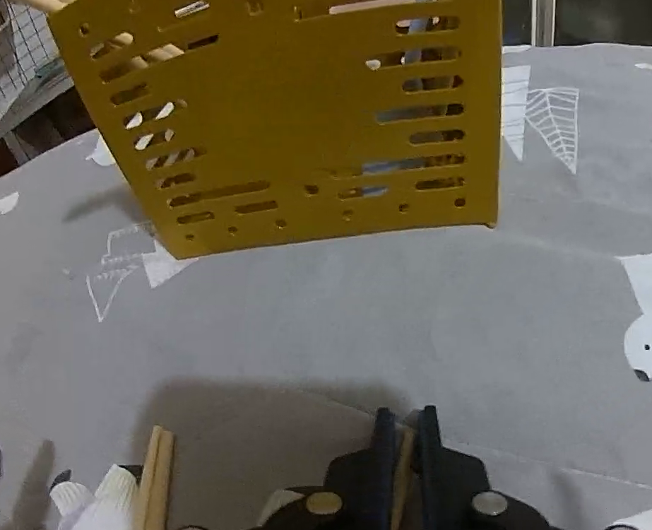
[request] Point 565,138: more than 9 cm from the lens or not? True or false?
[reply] True
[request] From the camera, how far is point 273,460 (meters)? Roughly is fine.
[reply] It's about 0.13 m away.
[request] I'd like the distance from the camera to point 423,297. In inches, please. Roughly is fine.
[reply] Its depth is about 6 in.
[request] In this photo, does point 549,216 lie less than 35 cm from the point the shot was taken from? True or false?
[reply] True
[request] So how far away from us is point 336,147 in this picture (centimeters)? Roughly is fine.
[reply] I'd say 15 cm.
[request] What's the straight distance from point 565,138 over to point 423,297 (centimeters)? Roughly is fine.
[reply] Around 12 cm.
